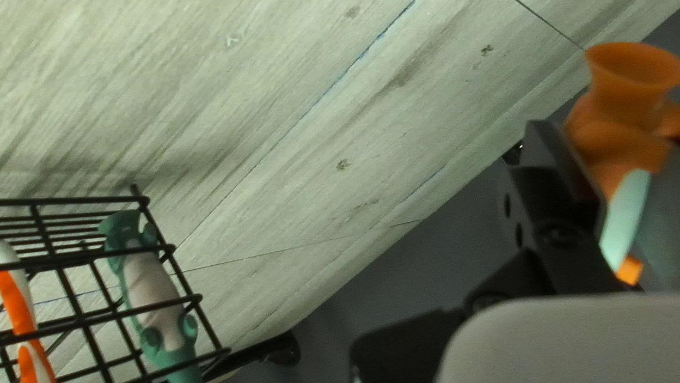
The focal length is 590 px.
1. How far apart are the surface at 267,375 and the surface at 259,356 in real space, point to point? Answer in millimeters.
122 mm.
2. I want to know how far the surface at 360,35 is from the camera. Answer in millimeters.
305 mm.
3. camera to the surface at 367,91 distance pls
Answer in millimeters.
367 mm.
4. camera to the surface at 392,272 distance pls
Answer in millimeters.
883 mm.
